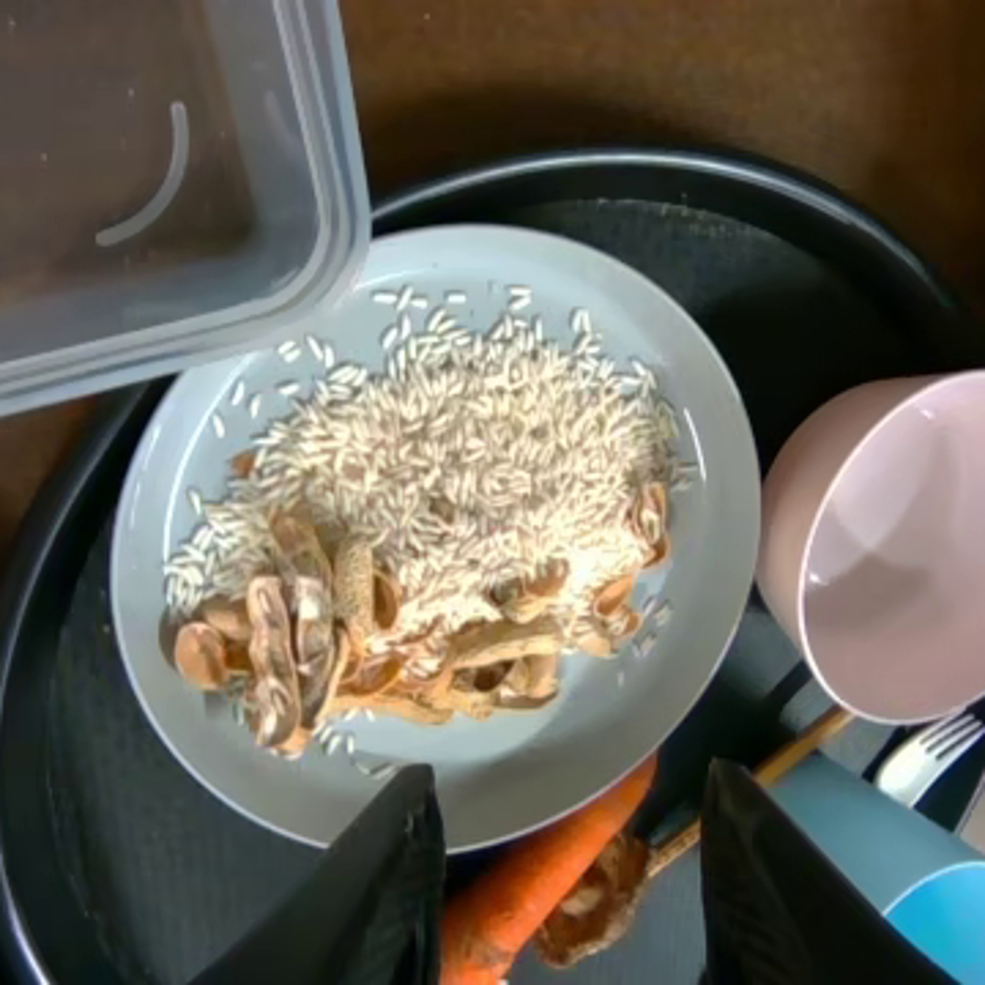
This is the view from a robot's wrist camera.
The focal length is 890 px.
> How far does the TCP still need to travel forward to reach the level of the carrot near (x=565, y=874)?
Still 0.137 m.
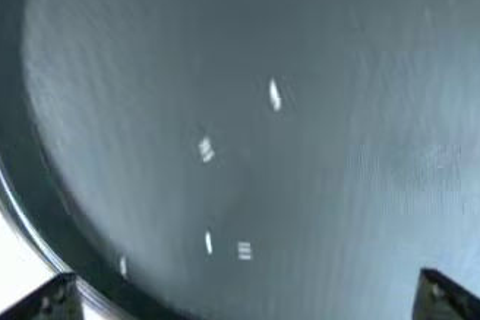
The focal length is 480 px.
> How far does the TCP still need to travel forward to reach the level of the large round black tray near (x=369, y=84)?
Still 0.098 m.
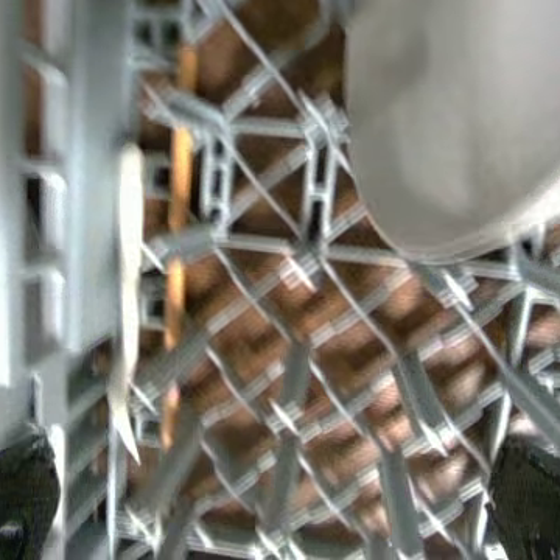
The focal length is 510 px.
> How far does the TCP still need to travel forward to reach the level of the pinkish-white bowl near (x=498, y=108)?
Still 0.057 m.
